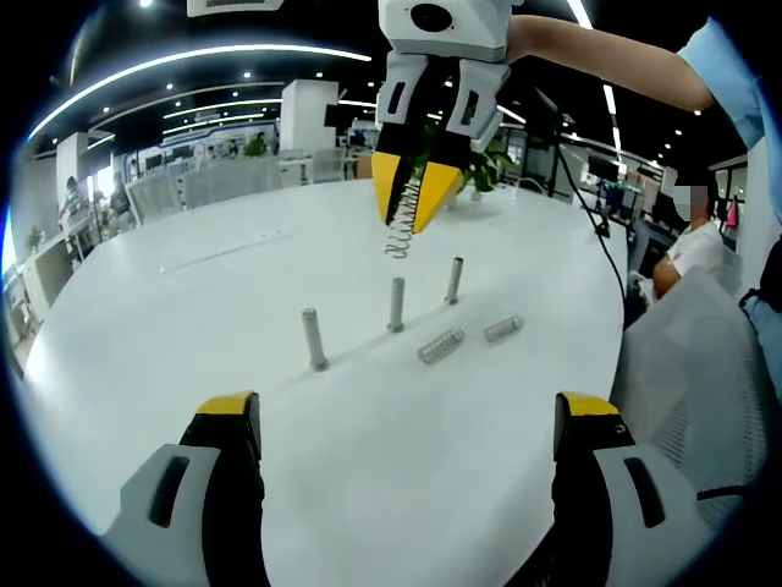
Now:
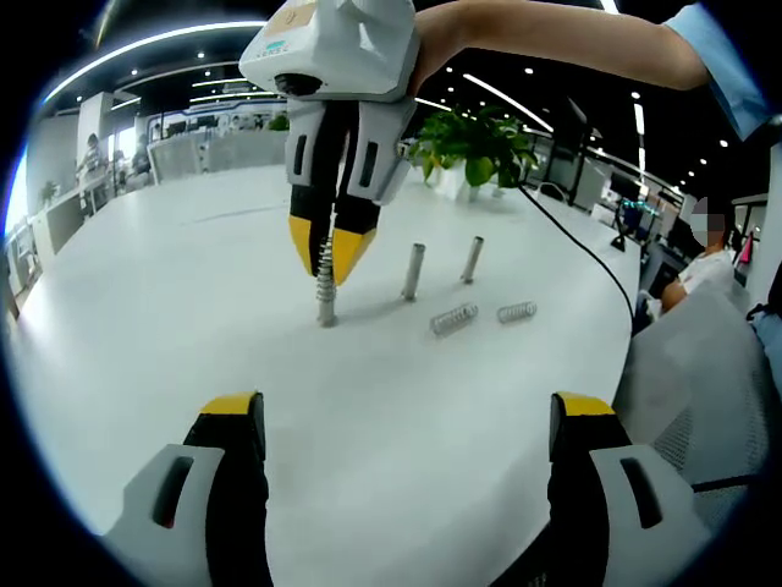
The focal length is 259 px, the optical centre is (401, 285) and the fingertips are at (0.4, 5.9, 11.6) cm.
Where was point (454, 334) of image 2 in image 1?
[442, 360]
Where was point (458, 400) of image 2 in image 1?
[452, 428]
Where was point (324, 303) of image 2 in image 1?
[313, 347]
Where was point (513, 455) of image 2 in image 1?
[512, 475]
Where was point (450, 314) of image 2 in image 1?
[436, 343]
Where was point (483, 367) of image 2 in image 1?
[474, 391]
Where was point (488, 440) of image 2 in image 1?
[485, 464]
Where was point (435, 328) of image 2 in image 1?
[424, 357]
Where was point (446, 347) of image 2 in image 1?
[435, 375]
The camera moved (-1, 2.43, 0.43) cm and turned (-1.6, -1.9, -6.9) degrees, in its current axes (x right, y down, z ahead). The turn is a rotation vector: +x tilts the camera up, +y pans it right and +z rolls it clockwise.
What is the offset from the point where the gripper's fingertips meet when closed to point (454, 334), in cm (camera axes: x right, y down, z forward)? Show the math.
Match in image 1: (442, 360)
Lens distortion: too large to triangulate
Depth ≈ 22.7 cm
Right of the camera = (x − centre x) × depth ÷ focal length = (454 − 401) × 22.7 ÷ 259 = 4.6 cm
Down from the camera = (y − centre y) × depth ÷ focal length = (334 − 285) × 22.7 ÷ 259 = 4.3 cm
Offset = (right, down, depth) − fingertips = (4.6, 4.3, 22.7) − (0.4, 5.9, 11.6) = (4.2, -1.6, 11.1) cm
Is that point where the fingertips would close? no
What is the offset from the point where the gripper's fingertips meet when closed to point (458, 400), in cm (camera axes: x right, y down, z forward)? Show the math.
Match in image 1: (452, 428)
Lens distortion: too large to triangulate
Depth ≈ 16.8 cm
Right of the camera ≈ 4.0 cm
Down from the camera ≈ 8.1 cm
Offset = (right, down, depth) − fingertips = (4.0, 8.1, 16.8) − (0.4, 5.9, 11.6) = (3.6, 2.2, 5.2) cm
Is that point where the fingertips would close? no
